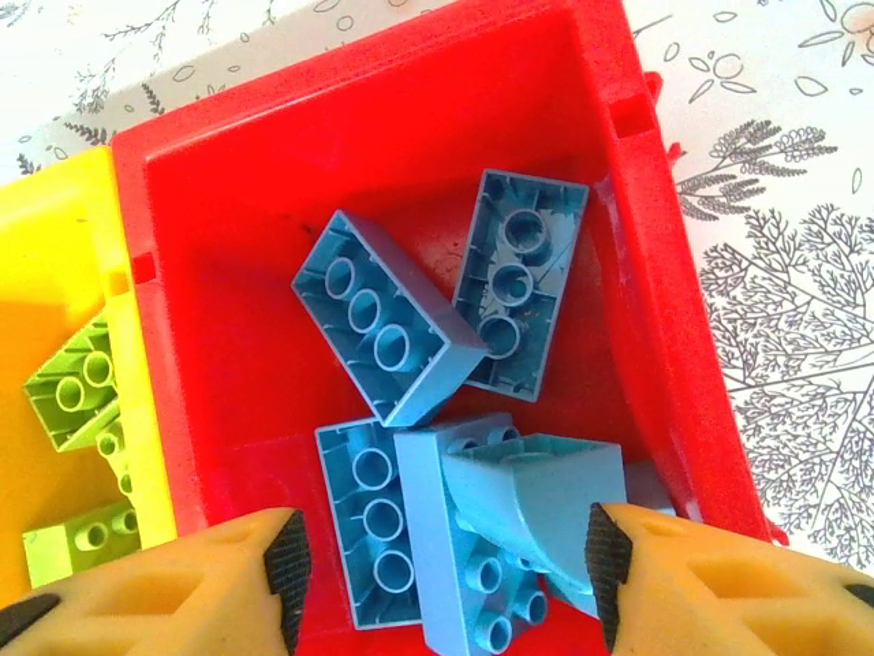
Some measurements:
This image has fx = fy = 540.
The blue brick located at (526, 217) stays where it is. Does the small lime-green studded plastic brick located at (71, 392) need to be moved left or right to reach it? Right.
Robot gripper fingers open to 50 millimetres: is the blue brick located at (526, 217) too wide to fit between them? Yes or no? No.
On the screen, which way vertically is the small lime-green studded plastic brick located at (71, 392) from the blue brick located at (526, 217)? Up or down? Down.
